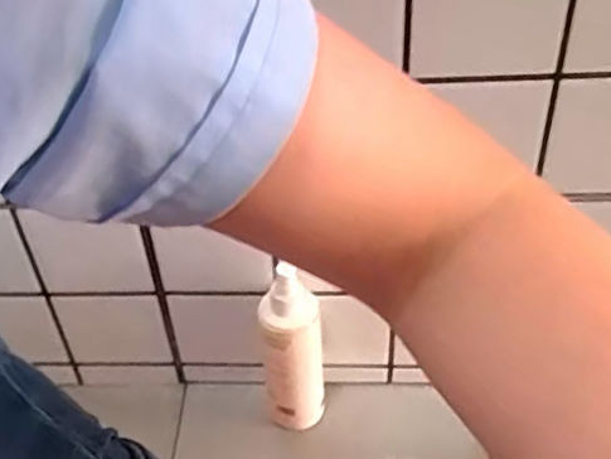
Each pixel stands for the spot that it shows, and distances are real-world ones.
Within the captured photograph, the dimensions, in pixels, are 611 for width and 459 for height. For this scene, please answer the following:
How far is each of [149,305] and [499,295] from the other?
45.2cm

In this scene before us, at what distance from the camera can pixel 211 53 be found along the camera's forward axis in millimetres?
193

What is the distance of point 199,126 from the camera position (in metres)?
0.200

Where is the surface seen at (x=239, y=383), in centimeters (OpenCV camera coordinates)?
(-6.1, 14.4, 69.7)

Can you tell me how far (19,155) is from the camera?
0.196 m

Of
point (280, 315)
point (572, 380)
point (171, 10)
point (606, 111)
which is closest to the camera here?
point (171, 10)

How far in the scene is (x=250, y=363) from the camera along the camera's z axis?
68.2cm

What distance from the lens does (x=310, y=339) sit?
0.600 m

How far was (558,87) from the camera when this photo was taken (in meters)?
0.488

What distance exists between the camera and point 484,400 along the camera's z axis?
0.243 m

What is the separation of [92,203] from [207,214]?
3.5 centimetres

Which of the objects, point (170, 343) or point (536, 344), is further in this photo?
point (170, 343)

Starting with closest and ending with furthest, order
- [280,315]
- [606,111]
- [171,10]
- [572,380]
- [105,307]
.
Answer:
[171,10] → [572,380] → [606,111] → [280,315] → [105,307]

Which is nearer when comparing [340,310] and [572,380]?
[572,380]

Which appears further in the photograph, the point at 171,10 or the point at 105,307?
the point at 105,307

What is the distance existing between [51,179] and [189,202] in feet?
0.130

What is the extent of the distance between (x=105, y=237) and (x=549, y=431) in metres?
0.439

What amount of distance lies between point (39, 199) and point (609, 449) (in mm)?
178

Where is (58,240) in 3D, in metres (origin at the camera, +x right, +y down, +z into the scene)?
(-0.201, 0.009, 0.601)

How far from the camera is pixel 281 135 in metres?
0.205

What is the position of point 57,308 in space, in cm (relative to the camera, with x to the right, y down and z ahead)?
(-21.7, 6.9, 64.5)

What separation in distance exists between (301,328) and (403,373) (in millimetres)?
149

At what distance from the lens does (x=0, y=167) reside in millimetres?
194
